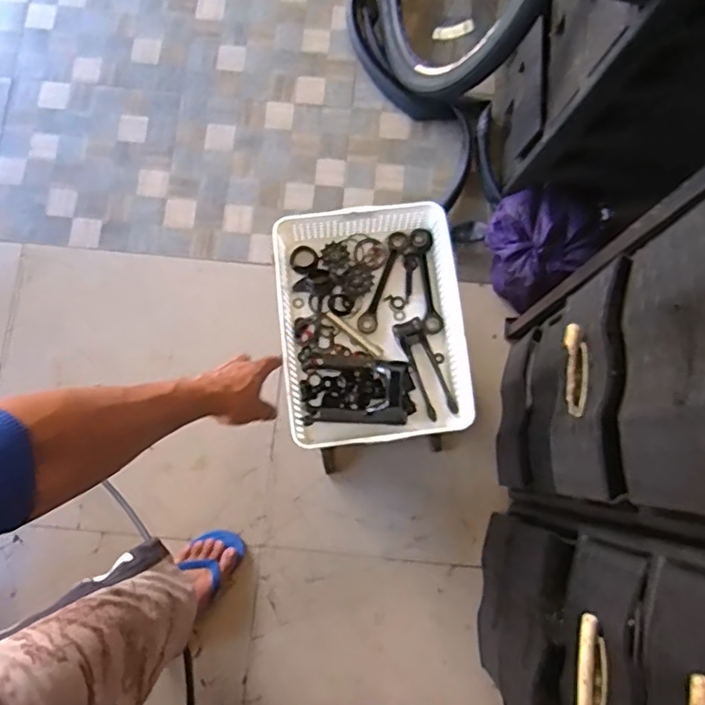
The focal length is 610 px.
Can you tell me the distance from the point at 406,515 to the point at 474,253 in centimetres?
59.3

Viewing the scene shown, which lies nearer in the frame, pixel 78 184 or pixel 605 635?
pixel 605 635

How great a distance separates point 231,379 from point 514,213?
82.8 centimetres

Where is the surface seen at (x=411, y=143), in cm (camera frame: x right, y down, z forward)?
(13.9, -48.9, 142.2)

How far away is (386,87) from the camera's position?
144.5cm

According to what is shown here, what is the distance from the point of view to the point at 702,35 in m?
0.804

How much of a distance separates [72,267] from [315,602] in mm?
907

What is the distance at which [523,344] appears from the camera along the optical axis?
1219 mm

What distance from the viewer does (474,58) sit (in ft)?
3.722

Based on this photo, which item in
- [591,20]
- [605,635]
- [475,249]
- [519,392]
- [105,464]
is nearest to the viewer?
[105,464]

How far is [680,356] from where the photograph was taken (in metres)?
0.580

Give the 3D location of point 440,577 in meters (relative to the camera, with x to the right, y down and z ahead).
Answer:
(0.180, 0.461, 1.243)

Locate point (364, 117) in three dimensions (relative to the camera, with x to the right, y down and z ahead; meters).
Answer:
(0.028, -0.556, 1.436)

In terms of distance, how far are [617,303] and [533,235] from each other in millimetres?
525

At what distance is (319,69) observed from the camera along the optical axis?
1.462 m

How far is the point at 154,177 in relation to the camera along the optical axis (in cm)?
139.7

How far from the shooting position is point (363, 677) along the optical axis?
1.185 meters

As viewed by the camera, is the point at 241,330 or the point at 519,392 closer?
the point at 519,392

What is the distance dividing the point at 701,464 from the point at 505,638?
1.909 feet

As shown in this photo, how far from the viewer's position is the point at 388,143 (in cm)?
142.4

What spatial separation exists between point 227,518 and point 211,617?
19.7 cm

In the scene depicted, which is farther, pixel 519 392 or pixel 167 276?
pixel 167 276

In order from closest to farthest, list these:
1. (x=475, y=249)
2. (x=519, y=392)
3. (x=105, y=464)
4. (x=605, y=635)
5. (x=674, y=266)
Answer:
1. (x=105, y=464)
2. (x=674, y=266)
3. (x=605, y=635)
4. (x=519, y=392)
5. (x=475, y=249)
